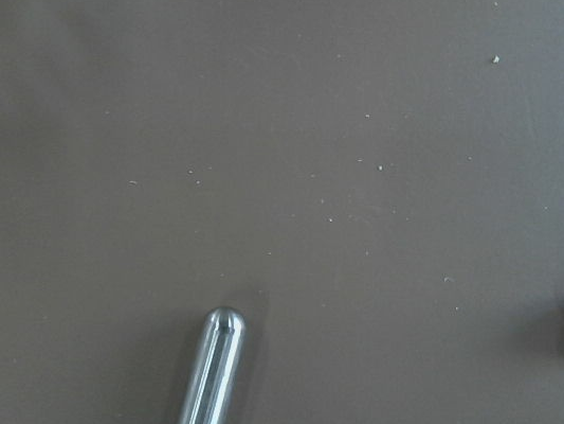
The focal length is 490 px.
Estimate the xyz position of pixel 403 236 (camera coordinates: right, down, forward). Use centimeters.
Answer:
(7.0, 1.4, 28.2)

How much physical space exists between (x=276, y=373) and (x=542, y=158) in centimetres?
20.0

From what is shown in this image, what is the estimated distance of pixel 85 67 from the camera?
27.9 cm

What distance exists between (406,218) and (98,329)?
18.2cm

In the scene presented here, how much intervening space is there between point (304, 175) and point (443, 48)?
11.4 centimetres

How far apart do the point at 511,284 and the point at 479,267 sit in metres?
0.021

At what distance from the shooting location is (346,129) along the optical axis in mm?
285

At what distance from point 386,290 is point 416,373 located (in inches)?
1.92

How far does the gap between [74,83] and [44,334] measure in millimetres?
139

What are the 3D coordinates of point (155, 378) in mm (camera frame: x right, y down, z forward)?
(-69, 90, 268)

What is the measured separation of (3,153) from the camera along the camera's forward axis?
273mm

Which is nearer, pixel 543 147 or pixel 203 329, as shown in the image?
pixel 203 329

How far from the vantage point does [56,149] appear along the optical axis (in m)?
0.275

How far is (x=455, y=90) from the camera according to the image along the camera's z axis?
0.291 metres

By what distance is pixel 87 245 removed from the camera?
0.272m

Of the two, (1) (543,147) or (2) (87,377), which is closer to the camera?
(2) (87,377)

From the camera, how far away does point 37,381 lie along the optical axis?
10.43 inches

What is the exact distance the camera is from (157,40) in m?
0.283

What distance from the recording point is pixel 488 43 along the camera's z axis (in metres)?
0.294

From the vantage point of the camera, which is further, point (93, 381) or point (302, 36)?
point (302, 36)

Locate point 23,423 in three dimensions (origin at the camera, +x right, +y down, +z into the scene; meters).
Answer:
(-0.137, 0.112, 0.263)
